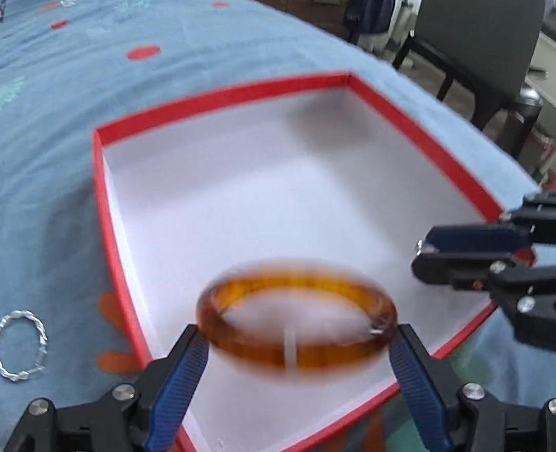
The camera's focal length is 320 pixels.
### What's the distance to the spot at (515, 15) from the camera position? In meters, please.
0.508 meters, roughly.

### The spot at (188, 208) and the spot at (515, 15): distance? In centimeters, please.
roughly 91.2 centimeters

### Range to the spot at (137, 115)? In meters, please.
0.183 meters or so.

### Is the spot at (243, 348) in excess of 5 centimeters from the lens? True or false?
True.

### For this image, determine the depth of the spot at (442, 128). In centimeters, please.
Somewhere near 28.6 centimeters.

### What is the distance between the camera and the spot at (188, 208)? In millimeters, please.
188 millimeters or so.

